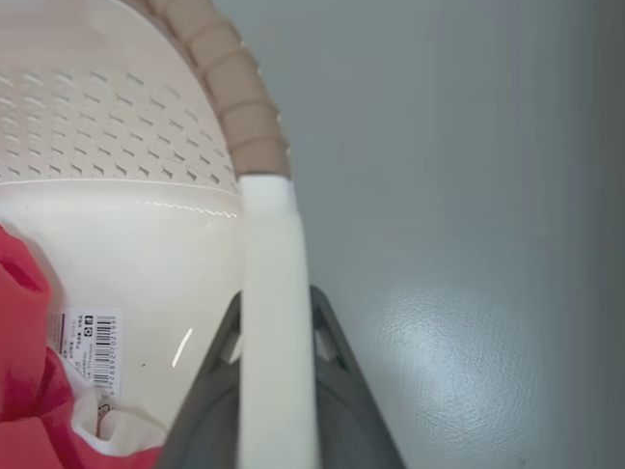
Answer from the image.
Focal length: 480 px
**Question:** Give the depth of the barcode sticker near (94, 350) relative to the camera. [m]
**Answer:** The depth is 0.209m.

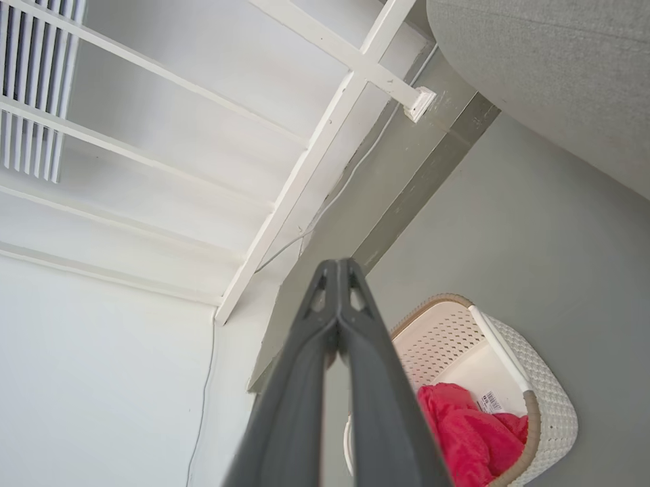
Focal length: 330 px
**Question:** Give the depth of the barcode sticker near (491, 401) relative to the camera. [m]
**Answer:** The depth is 0.474m.

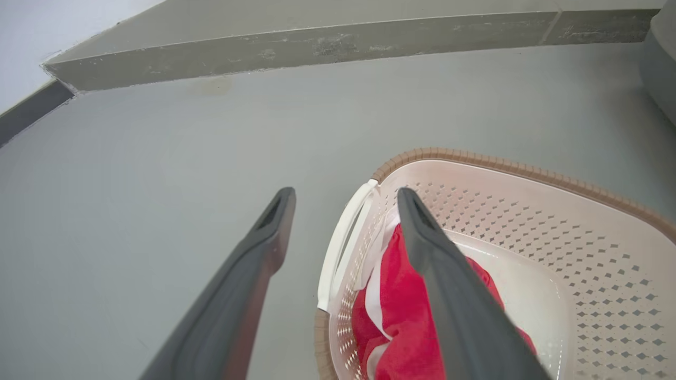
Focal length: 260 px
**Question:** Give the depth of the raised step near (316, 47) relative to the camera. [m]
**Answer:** The depth is 0.501m.

